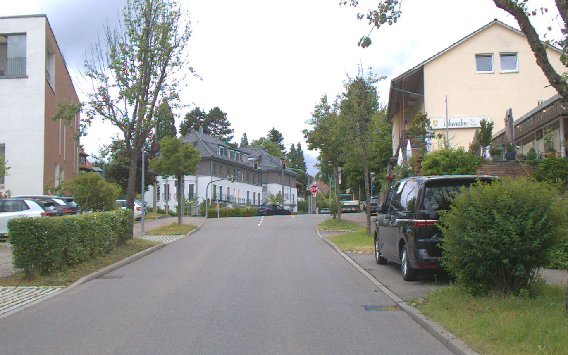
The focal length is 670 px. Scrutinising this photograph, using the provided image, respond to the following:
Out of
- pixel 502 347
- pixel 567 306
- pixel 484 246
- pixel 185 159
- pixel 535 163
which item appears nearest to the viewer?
pixel 502 347

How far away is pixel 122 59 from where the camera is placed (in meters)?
22.5

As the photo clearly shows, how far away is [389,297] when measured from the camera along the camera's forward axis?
34.8 feet

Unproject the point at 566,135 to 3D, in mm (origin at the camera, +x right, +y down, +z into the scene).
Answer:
(12241, -1719, 28897)

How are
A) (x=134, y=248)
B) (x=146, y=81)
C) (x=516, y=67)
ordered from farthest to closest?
(x=516, y=67) → (x=146, y=81) → (x=134, y=248)

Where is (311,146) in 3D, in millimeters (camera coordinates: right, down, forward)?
(1464, -1556, 35492)

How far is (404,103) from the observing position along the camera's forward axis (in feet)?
163

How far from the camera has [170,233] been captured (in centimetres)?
3003

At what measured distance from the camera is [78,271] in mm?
14594

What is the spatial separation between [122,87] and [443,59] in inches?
945

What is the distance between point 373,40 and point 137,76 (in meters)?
13.1

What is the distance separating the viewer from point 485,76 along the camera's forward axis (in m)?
40.2

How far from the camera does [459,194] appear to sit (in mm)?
9515

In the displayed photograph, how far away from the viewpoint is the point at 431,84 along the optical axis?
40.5 metres

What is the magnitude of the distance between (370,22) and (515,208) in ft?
10.2

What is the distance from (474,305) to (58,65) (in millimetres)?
40208

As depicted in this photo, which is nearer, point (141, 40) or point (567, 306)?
point (567, 306)

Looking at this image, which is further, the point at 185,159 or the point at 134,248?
the point at 185,159

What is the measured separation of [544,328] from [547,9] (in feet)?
11.9

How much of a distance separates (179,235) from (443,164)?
38.8 ft

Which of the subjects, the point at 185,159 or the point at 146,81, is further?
the point at 185,159

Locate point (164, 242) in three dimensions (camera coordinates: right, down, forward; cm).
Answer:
(-456, 235, 2547)

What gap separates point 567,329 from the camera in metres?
6.35
